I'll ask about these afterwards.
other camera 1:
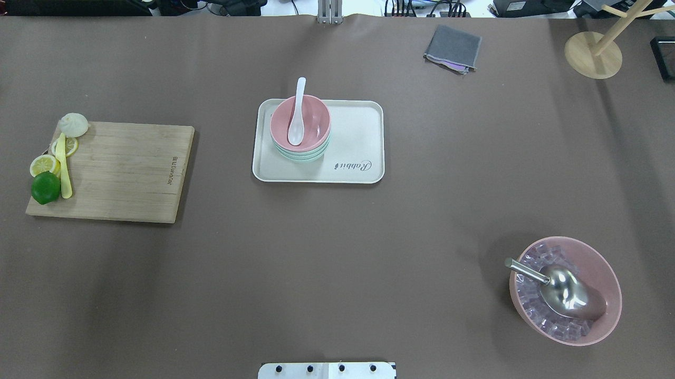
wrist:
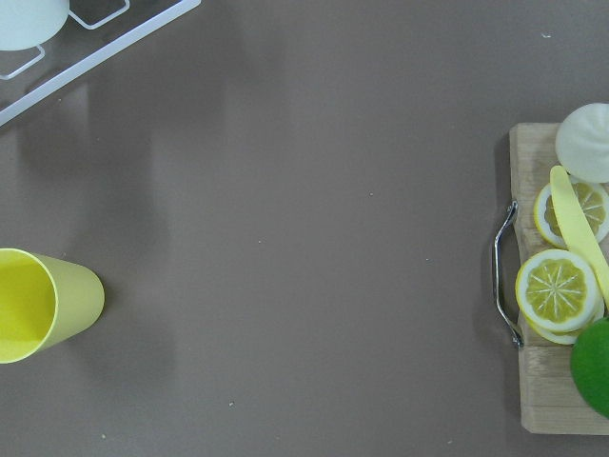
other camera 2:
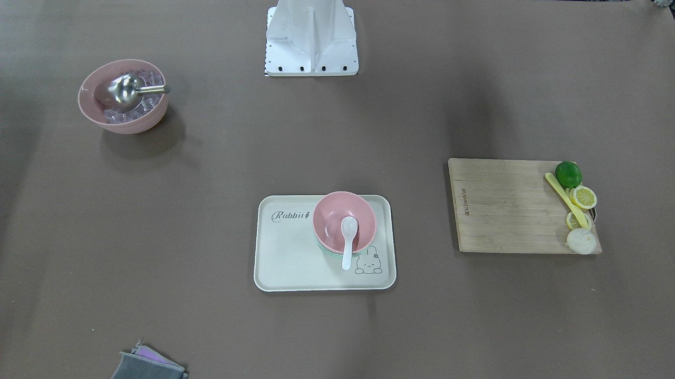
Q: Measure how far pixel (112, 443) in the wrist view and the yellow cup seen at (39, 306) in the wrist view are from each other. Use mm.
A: 125mm.
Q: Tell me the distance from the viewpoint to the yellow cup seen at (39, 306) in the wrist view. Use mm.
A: 355mm.
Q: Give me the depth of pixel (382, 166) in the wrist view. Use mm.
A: 367mm.
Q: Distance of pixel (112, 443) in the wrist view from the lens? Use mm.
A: 356mm.
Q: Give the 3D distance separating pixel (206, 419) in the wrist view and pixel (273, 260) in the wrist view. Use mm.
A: 137mm.
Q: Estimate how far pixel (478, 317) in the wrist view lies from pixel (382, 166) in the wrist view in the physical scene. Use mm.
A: 143mm.
